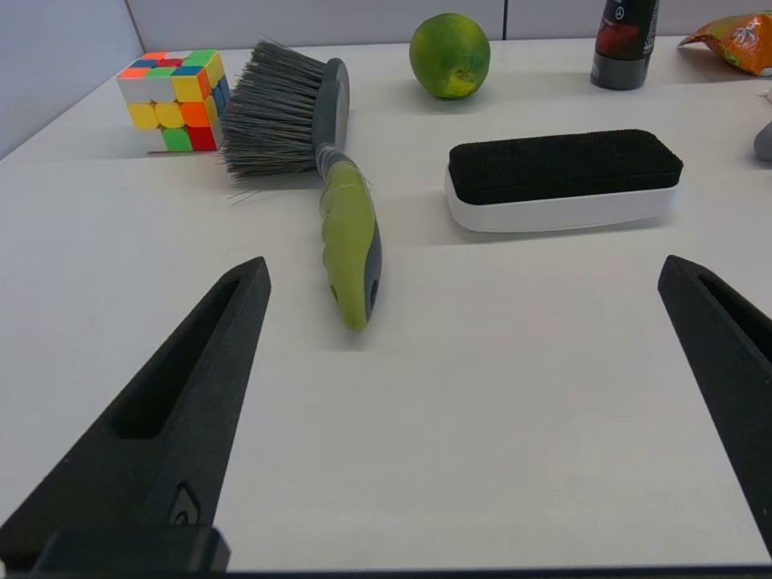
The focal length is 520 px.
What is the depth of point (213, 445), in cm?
8.4
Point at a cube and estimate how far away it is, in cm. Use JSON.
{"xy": [176, 91], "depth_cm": 35.6}
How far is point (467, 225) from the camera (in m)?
0.287
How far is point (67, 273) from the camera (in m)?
0.282
